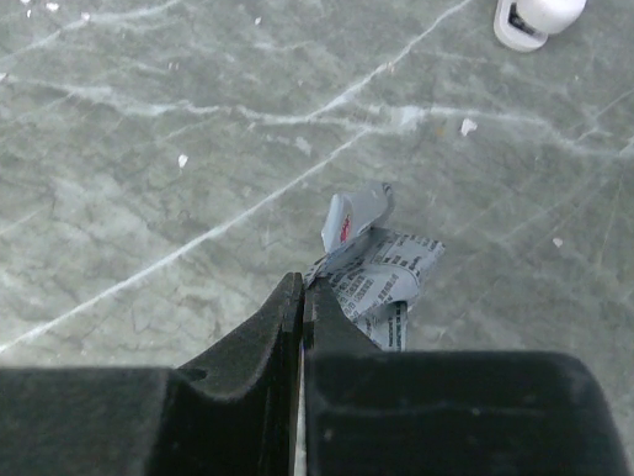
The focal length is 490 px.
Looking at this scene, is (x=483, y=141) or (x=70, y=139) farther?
(x=483, y=141)

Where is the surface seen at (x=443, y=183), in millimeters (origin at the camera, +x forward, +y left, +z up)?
(237, -63, 27)

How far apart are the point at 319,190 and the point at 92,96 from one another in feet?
0.344

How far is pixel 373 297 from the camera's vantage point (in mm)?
167

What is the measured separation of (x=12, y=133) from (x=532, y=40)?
24.8 cm

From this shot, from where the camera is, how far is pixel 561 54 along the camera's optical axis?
261 mm

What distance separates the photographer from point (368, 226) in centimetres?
18.2

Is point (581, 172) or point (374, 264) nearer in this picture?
point (374, 264)

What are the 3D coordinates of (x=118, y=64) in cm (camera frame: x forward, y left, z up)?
(20.8, 8.6, 7.5)

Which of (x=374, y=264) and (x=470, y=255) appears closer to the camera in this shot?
(x=374, y=264)

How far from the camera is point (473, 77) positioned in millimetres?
247

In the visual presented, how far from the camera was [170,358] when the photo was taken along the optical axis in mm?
202

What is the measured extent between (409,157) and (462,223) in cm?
4.2

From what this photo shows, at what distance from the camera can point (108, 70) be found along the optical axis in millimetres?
207

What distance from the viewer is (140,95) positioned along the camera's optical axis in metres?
0.209

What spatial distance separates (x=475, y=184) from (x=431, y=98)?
0.049 m

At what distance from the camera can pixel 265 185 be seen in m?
0.217

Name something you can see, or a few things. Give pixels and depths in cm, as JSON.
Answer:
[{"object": "crinkled silver wrapper", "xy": [381, 271], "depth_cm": 17.5}]
